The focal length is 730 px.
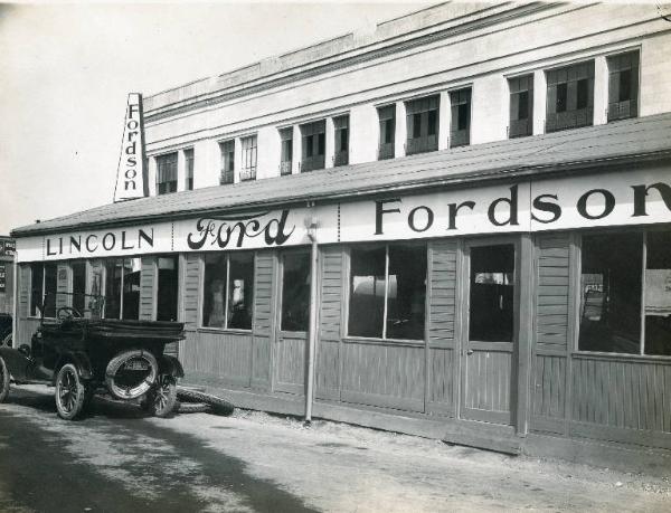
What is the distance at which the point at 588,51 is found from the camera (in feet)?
47.3

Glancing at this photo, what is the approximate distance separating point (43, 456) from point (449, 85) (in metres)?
12.1

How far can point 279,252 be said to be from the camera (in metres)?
12.9

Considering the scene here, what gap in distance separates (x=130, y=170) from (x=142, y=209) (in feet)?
19.8

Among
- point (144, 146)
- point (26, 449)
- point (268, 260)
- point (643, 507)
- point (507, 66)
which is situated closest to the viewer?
point (643, 507)

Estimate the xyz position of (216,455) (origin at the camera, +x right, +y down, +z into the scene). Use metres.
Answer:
(-1.40, 2.34, 8.53)

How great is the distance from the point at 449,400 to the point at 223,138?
47.8 ft

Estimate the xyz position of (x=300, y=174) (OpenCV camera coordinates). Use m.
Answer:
(-0.91, -2.11, 18.73)

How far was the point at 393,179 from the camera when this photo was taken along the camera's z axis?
11680 millimetres

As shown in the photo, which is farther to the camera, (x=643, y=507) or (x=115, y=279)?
(x=115, y=279)

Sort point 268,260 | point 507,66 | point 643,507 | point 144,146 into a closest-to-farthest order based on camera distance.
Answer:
point 643,507 < point 268,260 < point 507,66 < point 144,146

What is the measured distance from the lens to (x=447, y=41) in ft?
55.0

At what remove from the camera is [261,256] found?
13242 mm

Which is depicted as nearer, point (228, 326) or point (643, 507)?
point (643, 507)

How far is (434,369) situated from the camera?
33.6 feet

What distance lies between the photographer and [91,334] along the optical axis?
10.8 meters

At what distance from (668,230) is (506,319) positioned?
2352 mm

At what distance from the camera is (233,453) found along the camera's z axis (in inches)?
344

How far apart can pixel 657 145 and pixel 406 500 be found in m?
4.90

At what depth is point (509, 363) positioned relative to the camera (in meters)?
9.39

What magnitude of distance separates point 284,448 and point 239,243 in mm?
5227

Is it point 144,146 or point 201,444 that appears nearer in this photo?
point 201,444

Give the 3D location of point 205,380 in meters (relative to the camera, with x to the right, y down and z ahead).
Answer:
(-2.56, 2.44, 14.25)
